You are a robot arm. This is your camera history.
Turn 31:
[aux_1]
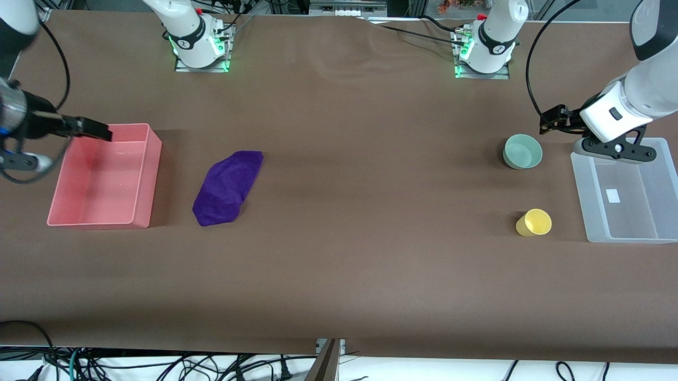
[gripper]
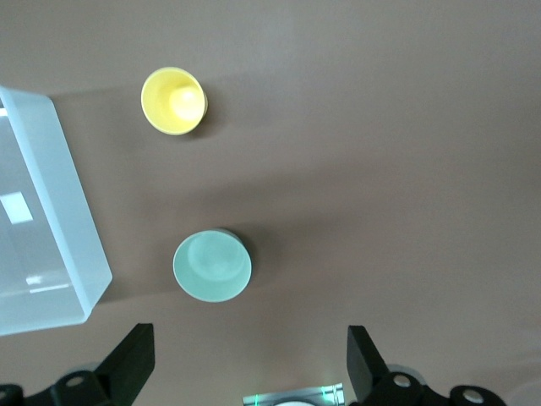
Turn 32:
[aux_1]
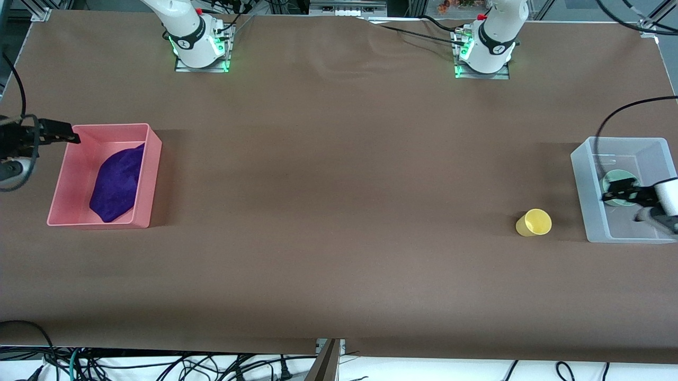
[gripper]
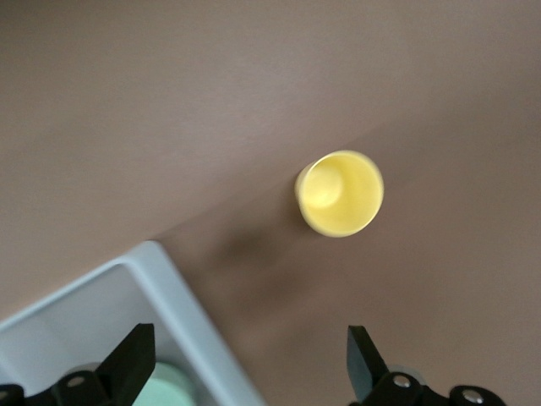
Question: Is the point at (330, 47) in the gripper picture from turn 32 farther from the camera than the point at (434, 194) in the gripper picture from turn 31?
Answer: No.

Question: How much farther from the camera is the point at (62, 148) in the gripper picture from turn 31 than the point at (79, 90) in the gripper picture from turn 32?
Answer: 5.8 in.

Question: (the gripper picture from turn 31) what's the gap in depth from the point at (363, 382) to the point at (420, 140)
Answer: 14.6 in.

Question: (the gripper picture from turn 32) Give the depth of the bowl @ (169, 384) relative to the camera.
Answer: 13.6 in.

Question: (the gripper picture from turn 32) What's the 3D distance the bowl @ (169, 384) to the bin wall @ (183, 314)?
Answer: 3.9 in.

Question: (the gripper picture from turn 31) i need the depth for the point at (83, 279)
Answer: 18.1 in.

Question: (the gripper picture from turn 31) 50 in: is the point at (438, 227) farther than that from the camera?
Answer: No.

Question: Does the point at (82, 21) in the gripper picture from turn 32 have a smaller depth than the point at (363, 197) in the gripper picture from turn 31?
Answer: Yes.

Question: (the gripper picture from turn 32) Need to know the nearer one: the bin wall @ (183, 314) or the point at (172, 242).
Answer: The bin wall @ (183, 314).

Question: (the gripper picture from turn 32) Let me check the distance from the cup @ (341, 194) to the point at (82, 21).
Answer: 12.3 in.

